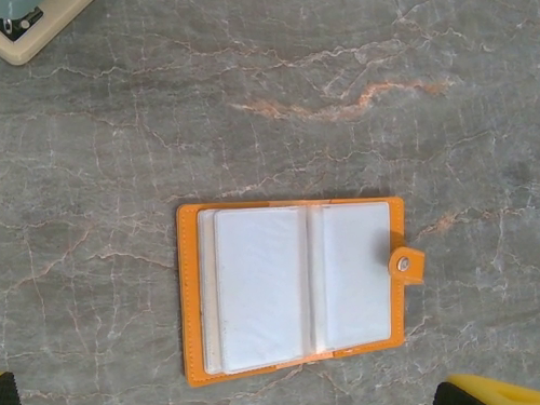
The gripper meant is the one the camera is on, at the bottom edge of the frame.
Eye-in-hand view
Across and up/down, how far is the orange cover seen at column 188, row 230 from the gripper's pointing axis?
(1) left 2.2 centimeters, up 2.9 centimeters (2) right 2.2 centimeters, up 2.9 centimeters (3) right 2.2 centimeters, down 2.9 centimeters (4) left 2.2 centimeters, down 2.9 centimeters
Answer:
(4) left 2.2 centimeters, down 2.9 centimeters
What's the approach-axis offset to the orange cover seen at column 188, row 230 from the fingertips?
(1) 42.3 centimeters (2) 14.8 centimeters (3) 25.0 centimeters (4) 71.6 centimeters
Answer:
(2) 14.8 centimeters
